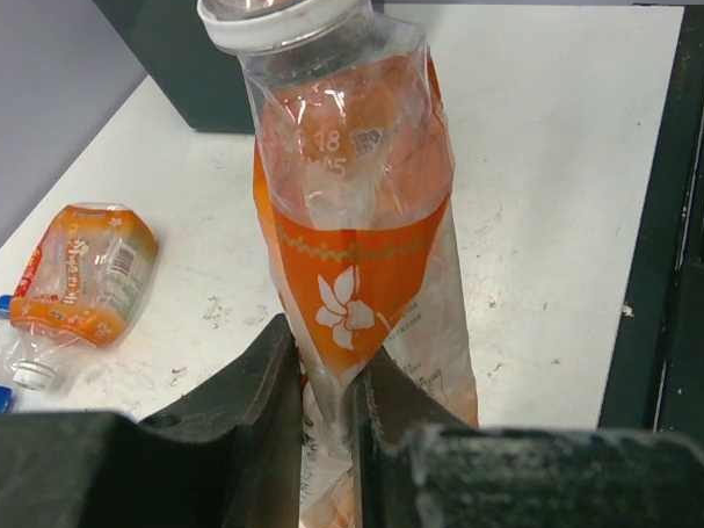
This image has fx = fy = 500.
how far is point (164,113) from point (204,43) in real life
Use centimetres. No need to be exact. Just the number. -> 23
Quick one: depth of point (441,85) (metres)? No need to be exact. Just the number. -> 0.60
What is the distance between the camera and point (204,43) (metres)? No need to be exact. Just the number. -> 0.51
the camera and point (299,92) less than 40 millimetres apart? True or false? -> False.
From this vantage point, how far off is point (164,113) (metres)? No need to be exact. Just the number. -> 0.70
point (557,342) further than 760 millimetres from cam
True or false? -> False.
